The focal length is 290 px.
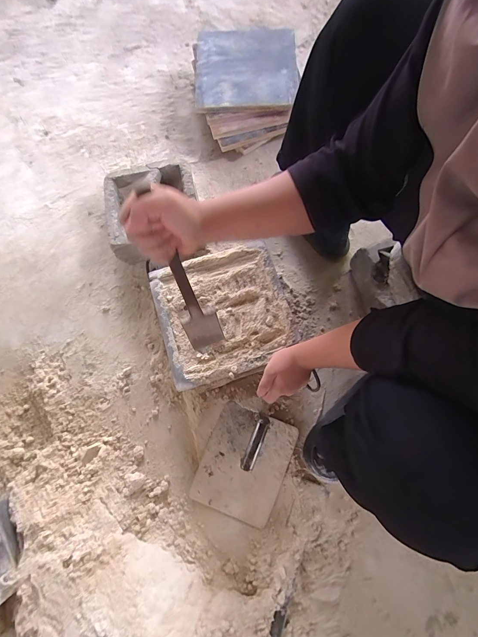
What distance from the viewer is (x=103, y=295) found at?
68.3 centimetres

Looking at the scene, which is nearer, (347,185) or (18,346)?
(347,185)

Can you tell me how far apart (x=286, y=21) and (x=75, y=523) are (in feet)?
4.69

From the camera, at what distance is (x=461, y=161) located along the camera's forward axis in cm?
18.2

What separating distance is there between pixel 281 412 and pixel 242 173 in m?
0.60

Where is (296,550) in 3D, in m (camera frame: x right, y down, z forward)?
(0.106, 0.428, 0.535)

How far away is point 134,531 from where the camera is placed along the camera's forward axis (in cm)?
54.9

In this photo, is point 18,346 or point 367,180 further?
point 18,346

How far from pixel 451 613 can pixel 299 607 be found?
0.921ft

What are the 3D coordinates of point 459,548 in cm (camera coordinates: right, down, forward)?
(17.3, 18.1, 22.7)

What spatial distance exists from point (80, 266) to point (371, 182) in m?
0.65

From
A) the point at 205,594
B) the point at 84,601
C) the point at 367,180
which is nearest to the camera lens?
the point at 367,180

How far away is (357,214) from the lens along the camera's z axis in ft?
1.18

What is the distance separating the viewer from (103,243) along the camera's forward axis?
0.71 meters

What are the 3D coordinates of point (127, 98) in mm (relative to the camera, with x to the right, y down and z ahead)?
(-318, -627, 825)

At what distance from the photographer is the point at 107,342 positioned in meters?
0.66

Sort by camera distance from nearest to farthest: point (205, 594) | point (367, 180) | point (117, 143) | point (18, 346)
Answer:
point (367, 180) → point (205, 594) → point (18, 346) → point (117, 143)

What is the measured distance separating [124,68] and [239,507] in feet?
3.94

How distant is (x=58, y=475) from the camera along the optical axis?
0.57m

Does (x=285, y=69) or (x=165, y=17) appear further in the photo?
(x=165, y=17)

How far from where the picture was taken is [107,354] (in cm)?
65.2

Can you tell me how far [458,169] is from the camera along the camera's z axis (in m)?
0.18

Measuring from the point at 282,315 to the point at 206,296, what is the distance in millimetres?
147
